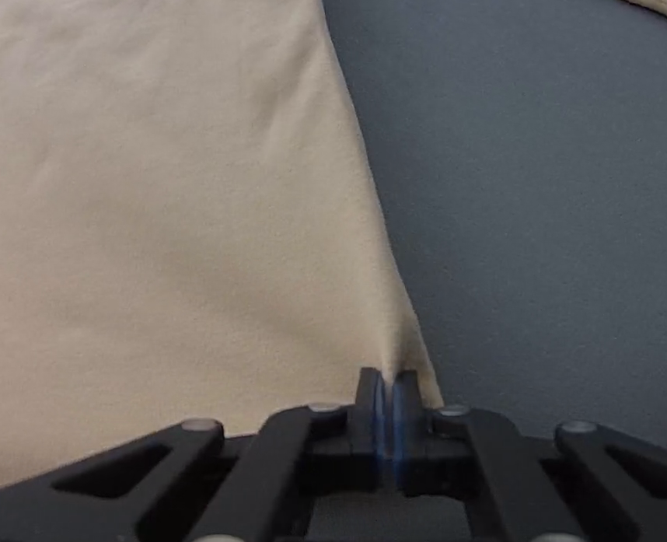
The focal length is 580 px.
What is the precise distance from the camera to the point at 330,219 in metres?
0.211

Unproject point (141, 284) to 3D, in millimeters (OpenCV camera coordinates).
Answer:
(-72, 6, 210)

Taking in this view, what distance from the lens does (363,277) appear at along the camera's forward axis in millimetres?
197

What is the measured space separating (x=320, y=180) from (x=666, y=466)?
171 millimetres

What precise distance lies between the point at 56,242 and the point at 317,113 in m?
0.123

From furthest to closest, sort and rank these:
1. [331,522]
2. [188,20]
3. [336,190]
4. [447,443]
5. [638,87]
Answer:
1. [188,20]
2. [638,87]
3. [336,190]
4. [331,522]
5. [447,443]

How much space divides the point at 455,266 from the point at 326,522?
4.14 inches

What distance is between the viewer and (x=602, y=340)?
198mm

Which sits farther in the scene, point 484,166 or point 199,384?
point 484,166

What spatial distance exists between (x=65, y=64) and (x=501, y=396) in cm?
26.6

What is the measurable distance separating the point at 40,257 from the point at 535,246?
202 mm

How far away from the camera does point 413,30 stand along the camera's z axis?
0.278 metres

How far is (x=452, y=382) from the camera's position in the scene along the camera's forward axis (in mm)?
197

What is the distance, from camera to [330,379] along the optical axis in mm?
184

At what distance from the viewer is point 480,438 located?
89mm

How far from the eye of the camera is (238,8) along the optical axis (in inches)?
11.00

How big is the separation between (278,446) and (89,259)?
0.532 ft

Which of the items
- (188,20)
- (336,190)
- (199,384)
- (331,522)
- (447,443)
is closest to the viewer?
(447,443)

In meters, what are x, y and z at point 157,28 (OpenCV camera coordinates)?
(-0.097, -0.128, 0.282)

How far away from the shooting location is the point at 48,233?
227mm

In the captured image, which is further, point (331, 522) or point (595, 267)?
point (595, 267)

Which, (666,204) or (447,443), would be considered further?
(666,204)

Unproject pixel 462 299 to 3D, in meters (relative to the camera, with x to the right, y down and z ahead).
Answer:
(0.047, 0.011, 0.210)
